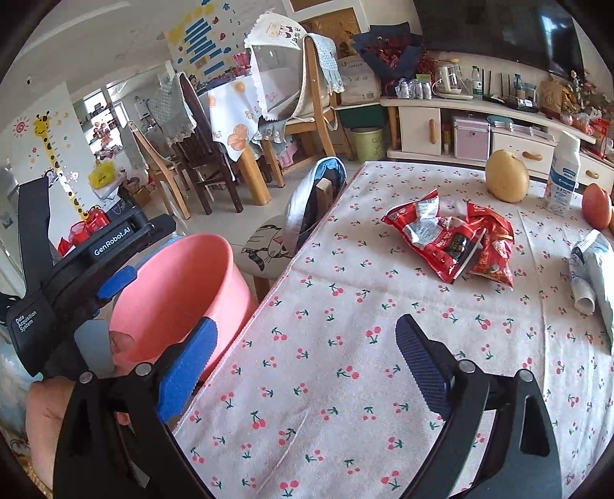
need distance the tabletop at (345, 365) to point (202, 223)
61.9 inches
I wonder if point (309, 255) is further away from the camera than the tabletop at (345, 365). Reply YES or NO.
YES
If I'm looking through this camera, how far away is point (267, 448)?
5.6 inches
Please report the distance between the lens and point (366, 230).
12.0 inches
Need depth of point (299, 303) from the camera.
9.7 inches
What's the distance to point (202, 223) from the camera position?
59.8 inches
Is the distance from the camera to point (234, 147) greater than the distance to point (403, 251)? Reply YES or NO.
YES
